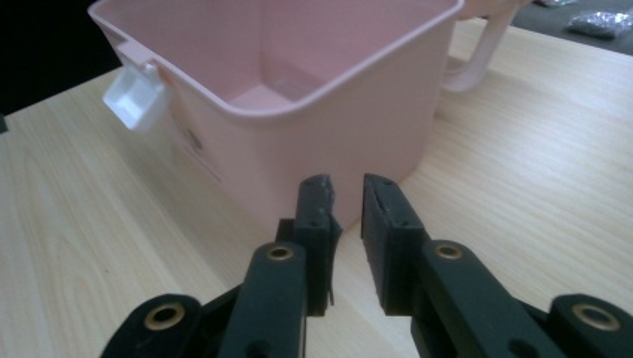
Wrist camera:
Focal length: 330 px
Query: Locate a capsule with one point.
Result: no capsule in this image
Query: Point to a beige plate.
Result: no beige plate visible
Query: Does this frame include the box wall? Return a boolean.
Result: true
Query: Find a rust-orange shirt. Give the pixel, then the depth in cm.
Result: no rust-orange shirt visible
